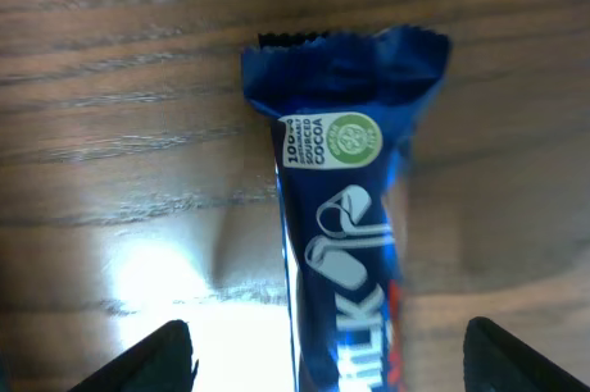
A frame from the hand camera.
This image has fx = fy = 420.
what correction lines the end effector up with the dark blue packet at (344, 86)? horizontal and vertical
[cm] Answer in JSON. Use signs: + is right and up.
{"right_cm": 0.4, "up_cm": 5.8}
how far forward must the claw go to be level with the dark blue packet at (344, 86)
[cm] Answer in JSON.
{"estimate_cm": 0.7}
